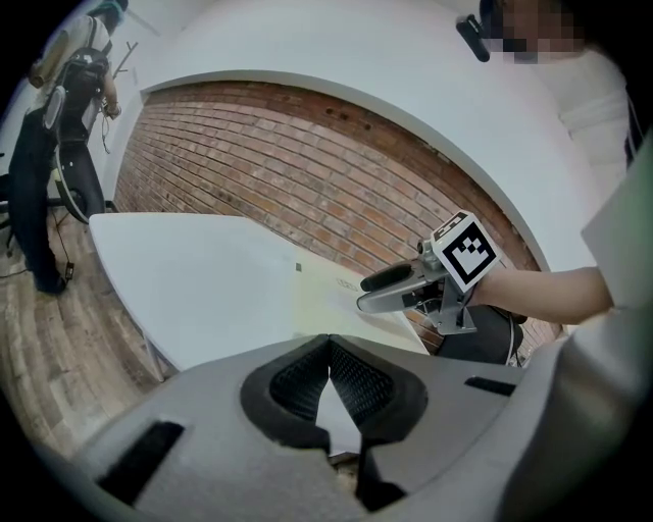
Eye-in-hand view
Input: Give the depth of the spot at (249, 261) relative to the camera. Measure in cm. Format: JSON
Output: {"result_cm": 33.9}
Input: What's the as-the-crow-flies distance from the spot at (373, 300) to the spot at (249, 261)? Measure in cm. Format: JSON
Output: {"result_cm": 28.7}
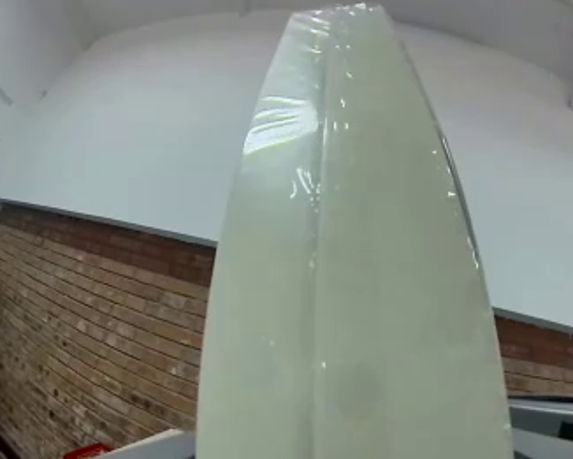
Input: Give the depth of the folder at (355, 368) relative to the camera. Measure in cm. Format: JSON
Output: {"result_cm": 6.0}
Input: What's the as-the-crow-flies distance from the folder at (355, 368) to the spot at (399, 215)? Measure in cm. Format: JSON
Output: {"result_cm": 4.9}
